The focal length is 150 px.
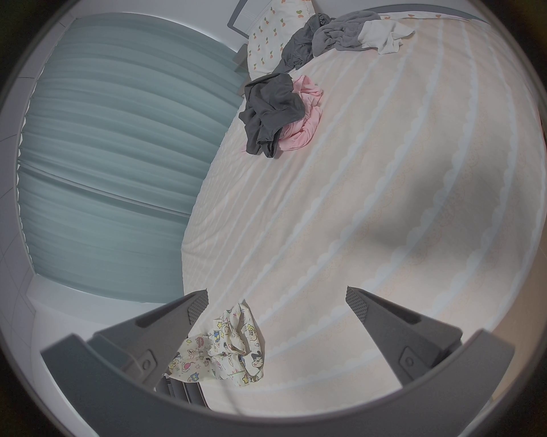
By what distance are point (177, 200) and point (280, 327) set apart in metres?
1.513

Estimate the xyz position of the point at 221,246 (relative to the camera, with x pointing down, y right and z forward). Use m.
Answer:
(0.107, -0.200, 0.551)

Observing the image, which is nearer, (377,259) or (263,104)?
(377,259)

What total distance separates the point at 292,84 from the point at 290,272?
0.404 metres

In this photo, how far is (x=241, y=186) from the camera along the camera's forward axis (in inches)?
20.76

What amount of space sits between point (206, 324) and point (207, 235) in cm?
42.4

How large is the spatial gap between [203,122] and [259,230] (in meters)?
1.312

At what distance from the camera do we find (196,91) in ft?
3.091

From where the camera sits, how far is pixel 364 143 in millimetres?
206

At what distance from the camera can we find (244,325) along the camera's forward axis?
0.303 m

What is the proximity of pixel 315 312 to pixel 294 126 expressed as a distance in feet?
1.221

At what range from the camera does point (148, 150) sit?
986mm

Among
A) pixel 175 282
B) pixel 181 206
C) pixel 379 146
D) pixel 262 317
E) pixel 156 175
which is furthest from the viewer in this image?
pixel 175 282

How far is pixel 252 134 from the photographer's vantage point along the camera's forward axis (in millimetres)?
408

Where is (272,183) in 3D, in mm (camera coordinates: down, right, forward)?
(-94, -2, 385)

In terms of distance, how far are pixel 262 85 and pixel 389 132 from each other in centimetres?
36.1

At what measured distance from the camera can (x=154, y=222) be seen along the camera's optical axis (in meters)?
1.292

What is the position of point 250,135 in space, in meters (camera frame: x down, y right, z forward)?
(-0.255, -0.070, 0.414)

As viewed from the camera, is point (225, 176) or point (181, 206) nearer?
point (225, 176)

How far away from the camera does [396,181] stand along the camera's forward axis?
16.2 cm

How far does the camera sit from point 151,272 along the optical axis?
1481 mm

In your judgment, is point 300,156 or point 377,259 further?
point 300,156

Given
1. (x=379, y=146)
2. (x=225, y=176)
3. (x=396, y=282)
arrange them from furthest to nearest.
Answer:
(x=225, y=176) → (x=379, y=146) → (x=396, y=282)
